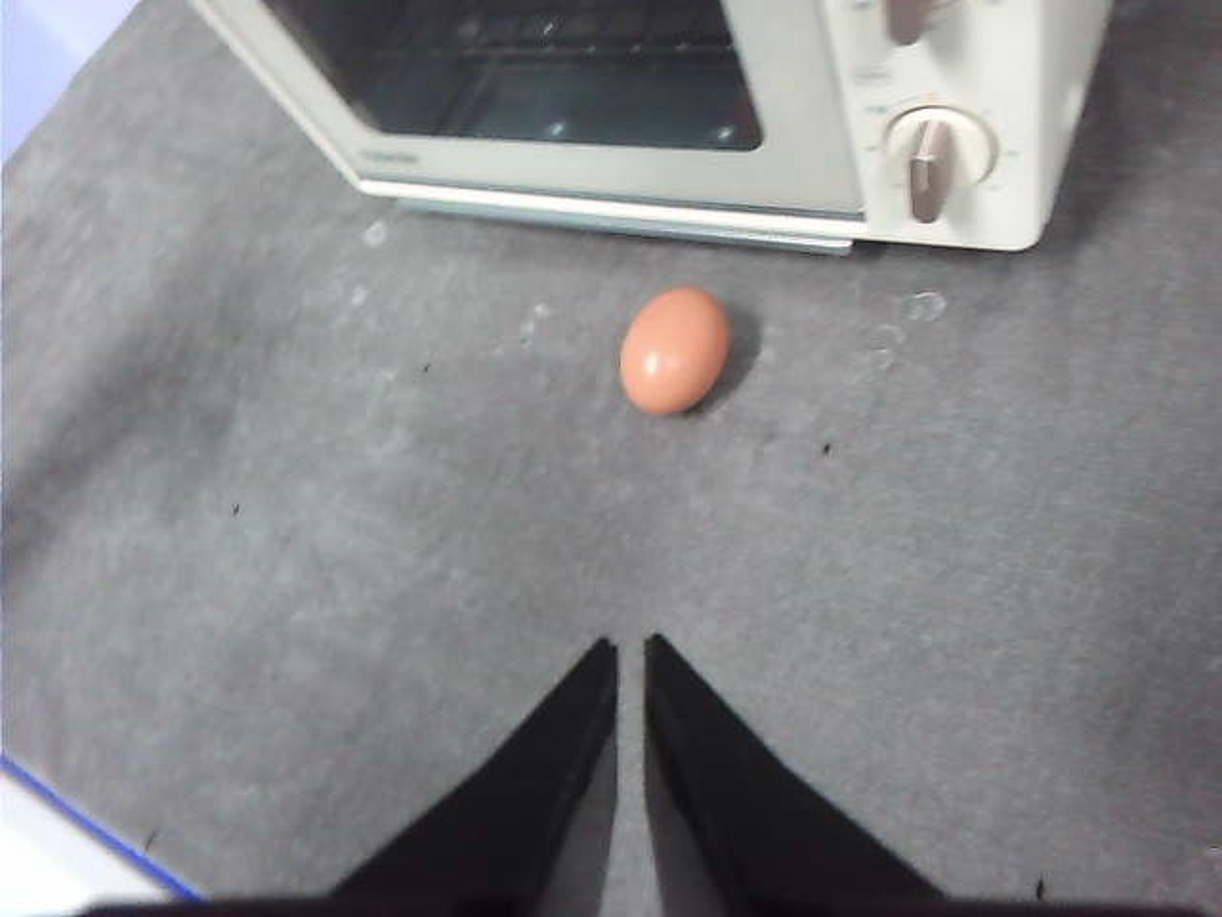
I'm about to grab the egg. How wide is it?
About 0.045 m

